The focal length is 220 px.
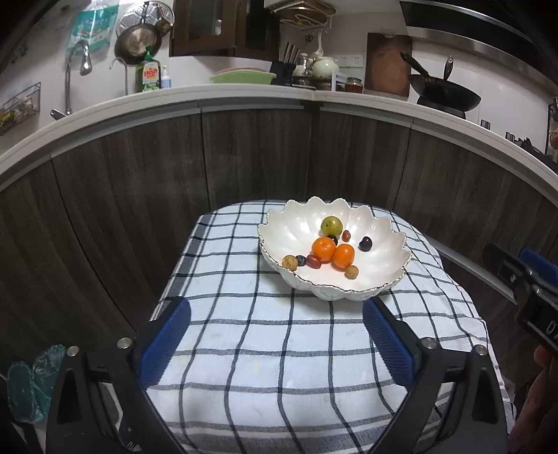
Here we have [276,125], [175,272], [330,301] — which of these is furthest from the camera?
[276,125]

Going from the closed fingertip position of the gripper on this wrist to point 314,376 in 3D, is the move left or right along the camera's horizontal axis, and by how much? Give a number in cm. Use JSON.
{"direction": "right", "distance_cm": 4.9}

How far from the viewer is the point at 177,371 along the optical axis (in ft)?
0.707

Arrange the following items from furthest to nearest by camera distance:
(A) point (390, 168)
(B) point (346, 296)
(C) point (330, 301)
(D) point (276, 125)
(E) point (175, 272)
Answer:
(D) point (276, 125)
(A) point (390, 168)
(E) point (175, 272)
(C) point (330, 301)
(B) point (346, 296)

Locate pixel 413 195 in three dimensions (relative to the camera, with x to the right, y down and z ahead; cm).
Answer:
(43.1, -13.2, 56.0)

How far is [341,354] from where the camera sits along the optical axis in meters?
0.249

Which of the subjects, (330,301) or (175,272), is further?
(175,272)

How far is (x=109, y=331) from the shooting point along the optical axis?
19.78 inches

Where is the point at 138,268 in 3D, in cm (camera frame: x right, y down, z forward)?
(-39.6, 8.9, 52.1)

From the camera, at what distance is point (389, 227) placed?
409mm

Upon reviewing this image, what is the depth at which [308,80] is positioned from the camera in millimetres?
1020

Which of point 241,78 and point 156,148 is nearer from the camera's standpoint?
point 156,148

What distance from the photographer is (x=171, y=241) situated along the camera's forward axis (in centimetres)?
57.2

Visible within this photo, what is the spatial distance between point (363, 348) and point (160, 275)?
58.6cm

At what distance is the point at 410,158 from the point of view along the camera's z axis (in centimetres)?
52.0

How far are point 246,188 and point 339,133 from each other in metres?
0.383

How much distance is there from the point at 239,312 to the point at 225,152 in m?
0.452

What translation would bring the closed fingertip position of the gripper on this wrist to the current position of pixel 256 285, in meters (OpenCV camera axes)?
(-0.033, 0.047, 0.226)

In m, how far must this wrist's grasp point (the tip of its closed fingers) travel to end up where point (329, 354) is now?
0.185

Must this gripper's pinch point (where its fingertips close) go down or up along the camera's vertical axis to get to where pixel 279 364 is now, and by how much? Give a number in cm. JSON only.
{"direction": "down", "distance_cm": 12.7}

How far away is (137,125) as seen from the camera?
36.4 centimetres

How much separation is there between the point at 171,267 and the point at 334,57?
4.766ft

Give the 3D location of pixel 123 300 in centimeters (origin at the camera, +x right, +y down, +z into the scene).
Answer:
(-47.0, 19.5, 51.4)

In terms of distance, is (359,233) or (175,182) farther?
(175,182)

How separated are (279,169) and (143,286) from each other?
61.2cm

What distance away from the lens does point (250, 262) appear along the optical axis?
40.3 centimetres

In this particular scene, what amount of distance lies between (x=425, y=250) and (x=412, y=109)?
391mm
